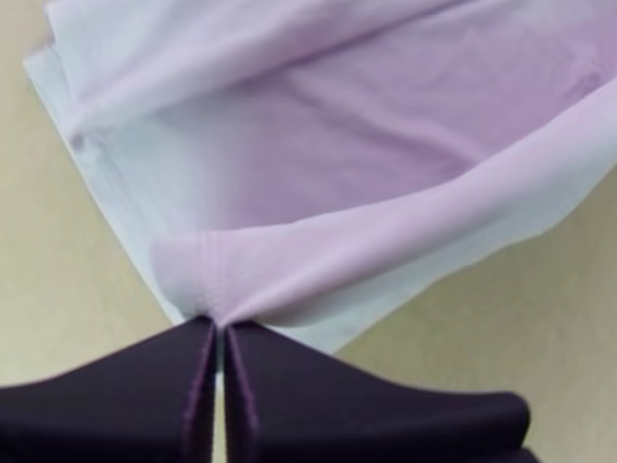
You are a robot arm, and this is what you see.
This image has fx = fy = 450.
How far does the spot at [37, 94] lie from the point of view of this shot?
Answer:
Somewhere near 222 millimetres.
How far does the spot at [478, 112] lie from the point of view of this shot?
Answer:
Somewhere near 291 millimetres.
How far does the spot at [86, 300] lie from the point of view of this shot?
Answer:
Somewhere near 218 millimetres.
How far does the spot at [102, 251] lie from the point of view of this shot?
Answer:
Somewhere near 224 millimetres.
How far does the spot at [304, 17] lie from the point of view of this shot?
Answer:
Somewhere near 269 millimetres.
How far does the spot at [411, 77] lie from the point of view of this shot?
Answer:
Somewhere near 282 millimetres.
